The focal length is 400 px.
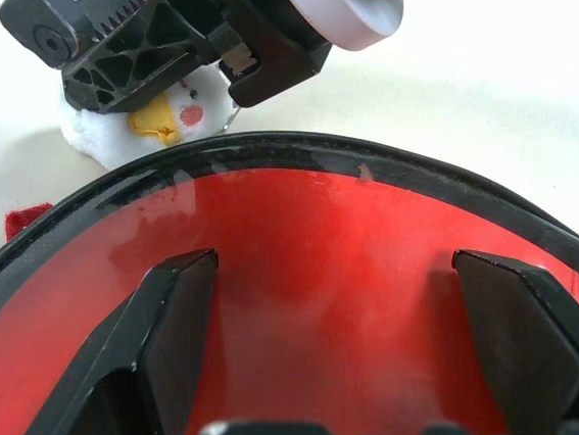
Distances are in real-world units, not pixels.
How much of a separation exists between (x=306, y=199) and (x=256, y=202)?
0.015m

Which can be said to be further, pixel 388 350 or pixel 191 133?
pixel 191 133

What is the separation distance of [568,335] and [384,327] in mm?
44

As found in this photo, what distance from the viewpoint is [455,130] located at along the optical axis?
17.1 centimetres

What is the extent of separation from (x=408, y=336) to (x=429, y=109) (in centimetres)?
11.9

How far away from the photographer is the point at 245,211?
0.117 metres

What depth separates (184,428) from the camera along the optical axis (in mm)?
74

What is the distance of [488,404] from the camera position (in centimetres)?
8.6

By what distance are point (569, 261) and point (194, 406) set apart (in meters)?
0.103

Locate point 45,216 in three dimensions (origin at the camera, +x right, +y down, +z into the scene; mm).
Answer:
(-69, 0, 115)

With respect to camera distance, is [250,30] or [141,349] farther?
[250,30]

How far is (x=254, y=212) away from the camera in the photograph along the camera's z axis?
0.117 metres

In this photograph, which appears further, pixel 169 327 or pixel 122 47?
pixel 122 47

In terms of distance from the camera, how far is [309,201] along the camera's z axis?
0.119 metres

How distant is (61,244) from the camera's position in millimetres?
112

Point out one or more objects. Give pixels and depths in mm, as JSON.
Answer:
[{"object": "yellow beak", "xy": [153, 123], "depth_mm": 147}]

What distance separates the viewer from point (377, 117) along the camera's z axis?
6.96 inches

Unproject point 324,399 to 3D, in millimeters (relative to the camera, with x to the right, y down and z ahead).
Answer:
(8, 42, 90)
